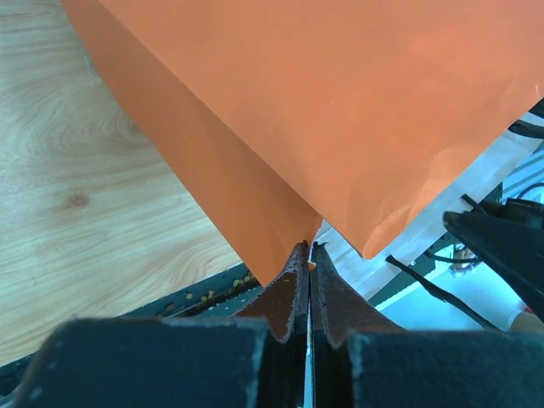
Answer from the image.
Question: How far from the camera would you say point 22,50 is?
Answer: 28.6cm

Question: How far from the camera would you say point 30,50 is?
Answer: 28.8cm

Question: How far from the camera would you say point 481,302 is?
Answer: 66.1cm

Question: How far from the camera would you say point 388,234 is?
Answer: 11.3cm

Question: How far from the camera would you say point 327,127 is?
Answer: 13.0cm

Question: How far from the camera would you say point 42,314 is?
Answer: 33.1cm

